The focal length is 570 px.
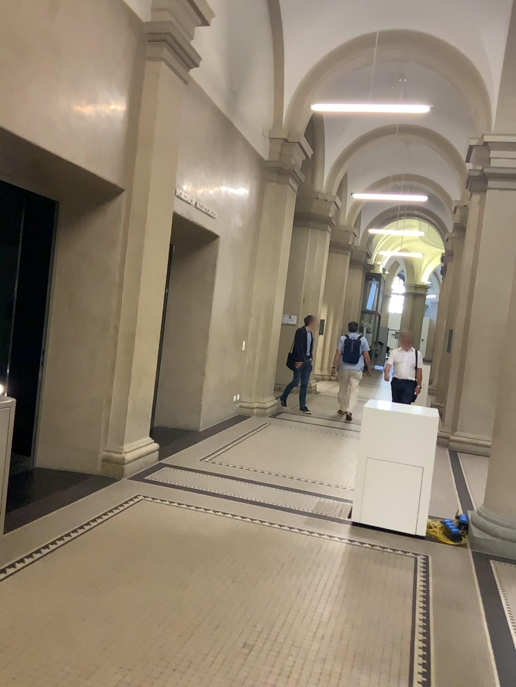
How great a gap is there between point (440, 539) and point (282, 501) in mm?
1321

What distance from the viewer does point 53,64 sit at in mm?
4168

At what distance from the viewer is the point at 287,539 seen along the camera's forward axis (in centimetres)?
424

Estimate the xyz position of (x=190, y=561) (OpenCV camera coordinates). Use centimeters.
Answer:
(-43, 145, 368)

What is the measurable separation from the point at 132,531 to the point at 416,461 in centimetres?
229

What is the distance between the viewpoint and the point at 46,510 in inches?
166

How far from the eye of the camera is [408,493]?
15.3ft

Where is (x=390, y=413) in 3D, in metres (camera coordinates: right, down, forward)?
(1.10, 0.64, 4.73)

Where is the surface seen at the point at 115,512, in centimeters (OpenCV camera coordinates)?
(-108, 135, 435)

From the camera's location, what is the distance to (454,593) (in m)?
3.60

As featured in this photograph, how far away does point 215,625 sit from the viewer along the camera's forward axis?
9.68 ft

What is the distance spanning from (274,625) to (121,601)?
83 cm

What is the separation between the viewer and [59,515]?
4141 millimetres

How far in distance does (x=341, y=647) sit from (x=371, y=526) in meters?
1.83

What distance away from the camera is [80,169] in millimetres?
4660

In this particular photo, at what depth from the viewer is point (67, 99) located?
4387 mm

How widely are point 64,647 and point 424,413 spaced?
10.4 ft
